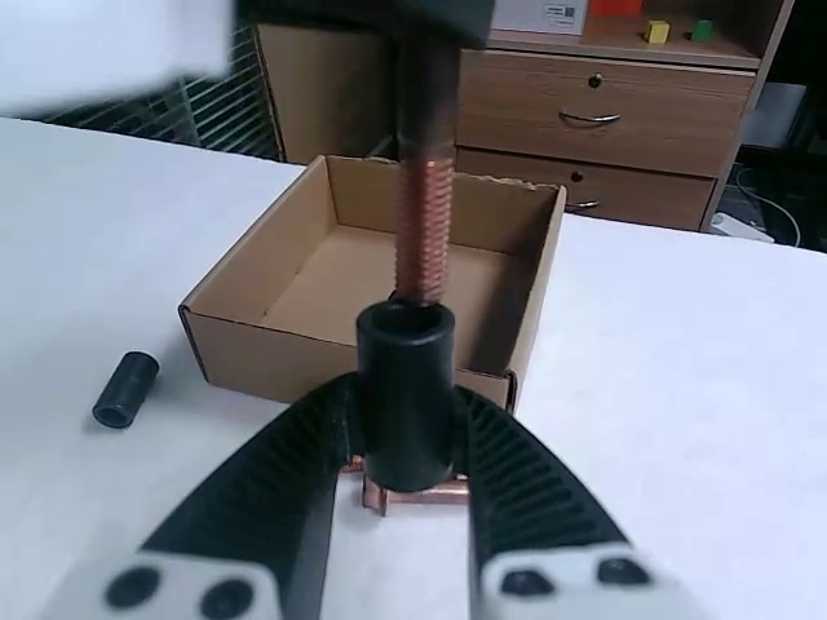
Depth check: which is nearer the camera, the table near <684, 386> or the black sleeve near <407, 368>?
black sleeve
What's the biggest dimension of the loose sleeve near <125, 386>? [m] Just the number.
0.039
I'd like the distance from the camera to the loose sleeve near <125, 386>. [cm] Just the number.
27.5
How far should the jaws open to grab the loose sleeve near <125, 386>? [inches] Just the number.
0.7
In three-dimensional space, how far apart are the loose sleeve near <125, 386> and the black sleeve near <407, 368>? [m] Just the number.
0.211
